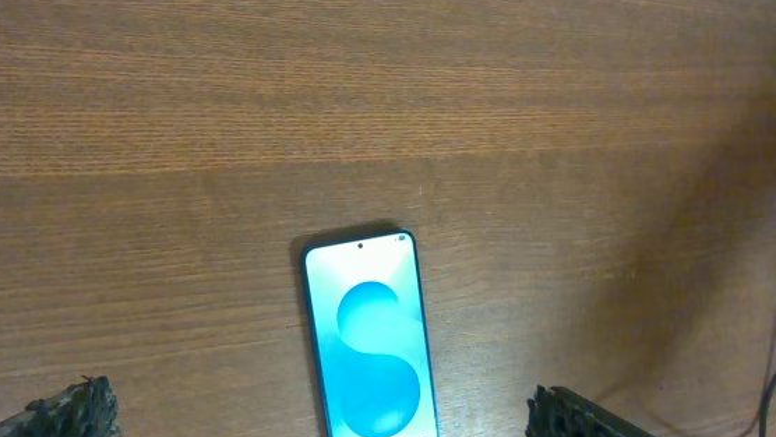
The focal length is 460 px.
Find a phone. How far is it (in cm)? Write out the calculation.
Location: (362, 271)
Opposite edges: (318, 368), (427, 351)
Size in pixels = √((427 - 318)² + (368 - 351)²) = 110 px
Physical size ≈ 7.4 cm
Distance from the camera = focal length · physical size / size in pixels = 460 · 7.4 / 110 = 30.9 cm
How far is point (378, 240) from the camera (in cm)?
28.6
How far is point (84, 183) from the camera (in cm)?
24.1
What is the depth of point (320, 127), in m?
0.28
